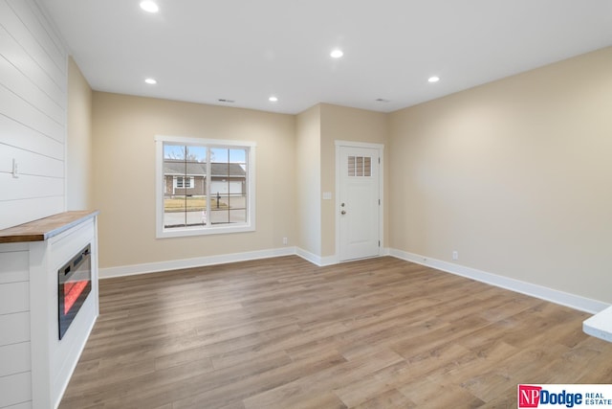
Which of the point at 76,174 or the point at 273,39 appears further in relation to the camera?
the point at 76,174

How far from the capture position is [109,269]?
4395 mm

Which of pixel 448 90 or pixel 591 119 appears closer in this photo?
pixel 591 119

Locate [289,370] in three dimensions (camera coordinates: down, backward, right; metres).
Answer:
(1.26, -2.16, -0.13)

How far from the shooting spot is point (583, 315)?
3.03 meters

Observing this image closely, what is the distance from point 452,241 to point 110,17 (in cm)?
512

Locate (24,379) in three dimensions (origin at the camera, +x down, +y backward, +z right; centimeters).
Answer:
(96, -155, -154)

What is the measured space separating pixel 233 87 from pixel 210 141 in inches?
47.3

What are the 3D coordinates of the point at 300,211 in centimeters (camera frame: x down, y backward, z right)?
(13, -561, -10)

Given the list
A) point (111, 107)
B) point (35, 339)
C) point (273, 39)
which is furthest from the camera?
point (111, 107)

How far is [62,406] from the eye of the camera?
1776mm

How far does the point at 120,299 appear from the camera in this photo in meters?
3.53

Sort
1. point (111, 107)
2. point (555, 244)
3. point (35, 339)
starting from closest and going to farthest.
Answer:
1. point (35, 339)
2. point (555, 244)
3. point (111, 107)

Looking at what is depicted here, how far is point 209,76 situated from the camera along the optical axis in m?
3.78

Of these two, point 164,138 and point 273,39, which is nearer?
point 273,39

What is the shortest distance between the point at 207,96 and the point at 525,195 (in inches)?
190

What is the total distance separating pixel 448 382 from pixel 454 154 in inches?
139

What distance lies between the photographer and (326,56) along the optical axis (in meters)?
3.25

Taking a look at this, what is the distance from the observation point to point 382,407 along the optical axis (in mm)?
1784

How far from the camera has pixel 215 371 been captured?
7.06 feet

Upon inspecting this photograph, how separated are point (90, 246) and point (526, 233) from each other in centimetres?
504

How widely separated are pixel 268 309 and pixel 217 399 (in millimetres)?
1384

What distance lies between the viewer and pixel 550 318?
2975 mm
